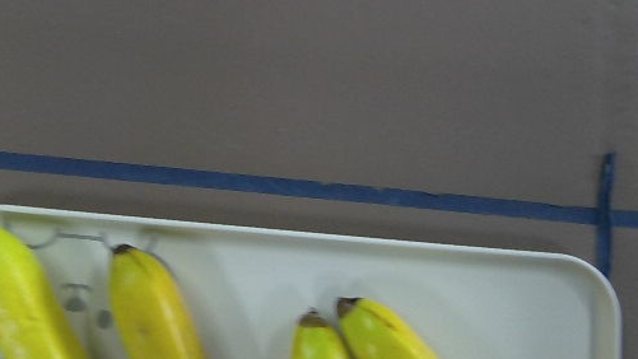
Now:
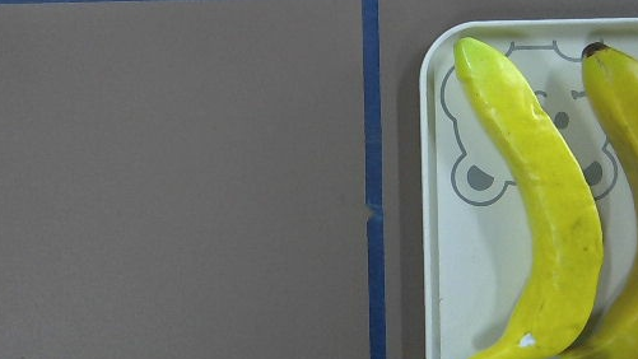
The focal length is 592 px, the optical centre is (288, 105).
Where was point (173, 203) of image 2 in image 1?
out of view
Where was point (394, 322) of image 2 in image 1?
out of view
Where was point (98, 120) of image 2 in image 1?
out of view
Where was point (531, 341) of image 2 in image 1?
out of view
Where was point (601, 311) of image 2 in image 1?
out of view
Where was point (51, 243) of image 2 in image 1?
out of view
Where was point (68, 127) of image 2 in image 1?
out of view
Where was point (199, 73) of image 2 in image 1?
out of view
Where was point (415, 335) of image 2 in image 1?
out of view
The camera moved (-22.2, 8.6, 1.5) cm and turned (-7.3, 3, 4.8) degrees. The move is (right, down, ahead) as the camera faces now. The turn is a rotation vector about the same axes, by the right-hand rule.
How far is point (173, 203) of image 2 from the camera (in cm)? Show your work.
Same point in image 1: out of view, so can't triangulate
Depth by eye ≈ 35.6 cm
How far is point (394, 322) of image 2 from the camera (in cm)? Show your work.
Same point in image 1: out of view, so can't triangulate
Depth by eye ≈ 36.2 cm
